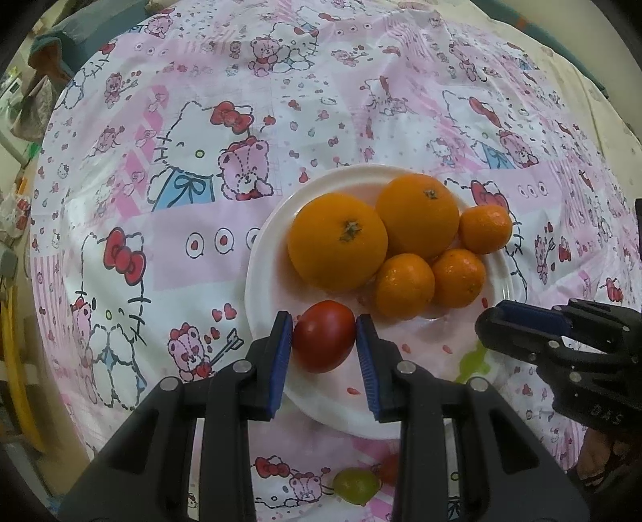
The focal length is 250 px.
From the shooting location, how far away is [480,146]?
0.223 m

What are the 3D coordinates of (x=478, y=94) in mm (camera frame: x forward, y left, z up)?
(254, -234, 245)

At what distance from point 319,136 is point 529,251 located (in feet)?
0.762

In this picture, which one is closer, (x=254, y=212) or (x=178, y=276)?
(x=178, y=276)

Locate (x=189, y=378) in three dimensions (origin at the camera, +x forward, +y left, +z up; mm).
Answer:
(129, 86, -78)

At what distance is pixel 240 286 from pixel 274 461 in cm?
12.5

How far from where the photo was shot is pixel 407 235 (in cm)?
15.3

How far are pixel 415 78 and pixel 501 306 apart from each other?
0.309 metres

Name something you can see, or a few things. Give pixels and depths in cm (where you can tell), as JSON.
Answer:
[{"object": "white plate", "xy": [261, 257], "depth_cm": 15.4}, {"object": "green grape", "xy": [355, 484]}, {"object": "red tomato", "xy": [388, 468]}, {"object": "Hello Kitty cloth", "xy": [193, 169], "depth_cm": 17.6}]

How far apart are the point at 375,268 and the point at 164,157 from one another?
198 millimetres

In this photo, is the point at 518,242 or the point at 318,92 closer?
the point at 518,242

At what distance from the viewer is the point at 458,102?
9.71 inches

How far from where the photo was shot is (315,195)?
17.5cm

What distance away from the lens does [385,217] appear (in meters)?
0.158

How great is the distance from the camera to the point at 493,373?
129 millimetres

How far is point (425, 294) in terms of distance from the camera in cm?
14.4

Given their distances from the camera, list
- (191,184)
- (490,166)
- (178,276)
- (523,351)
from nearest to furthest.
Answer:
1. (523,351)
2. (178,276)
3. (191,184)
4. (490,166)

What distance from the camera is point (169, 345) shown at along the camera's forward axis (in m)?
0.132
